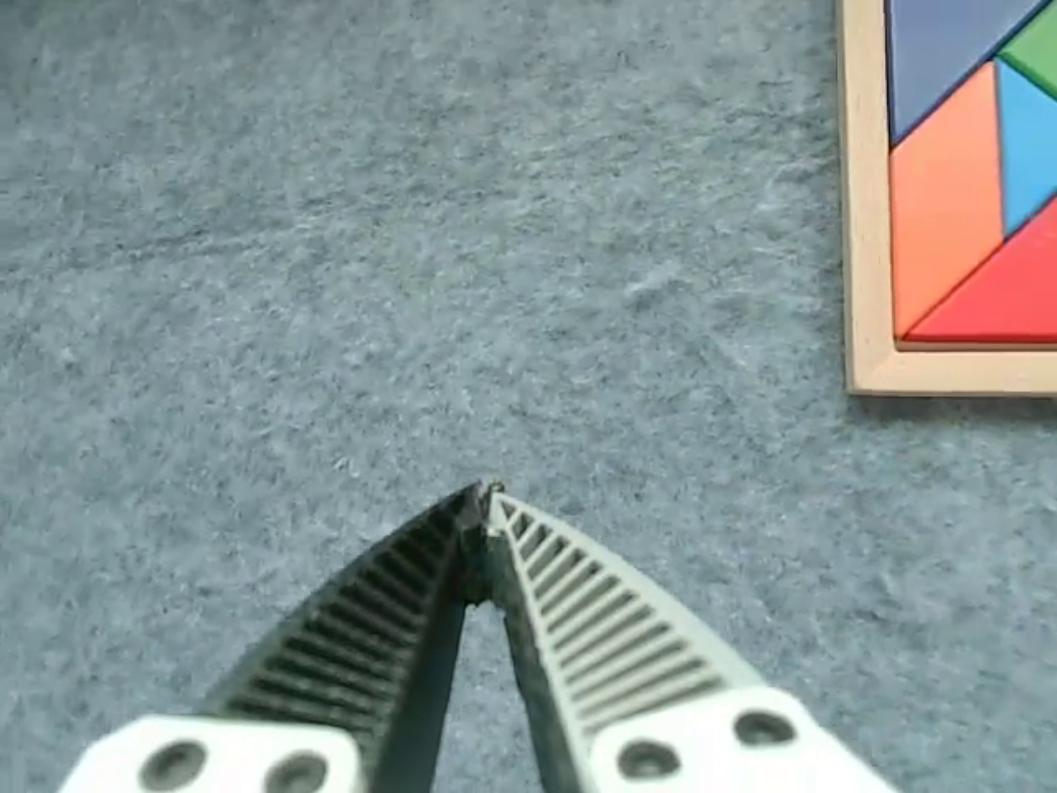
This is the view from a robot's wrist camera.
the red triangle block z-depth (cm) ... 17.8
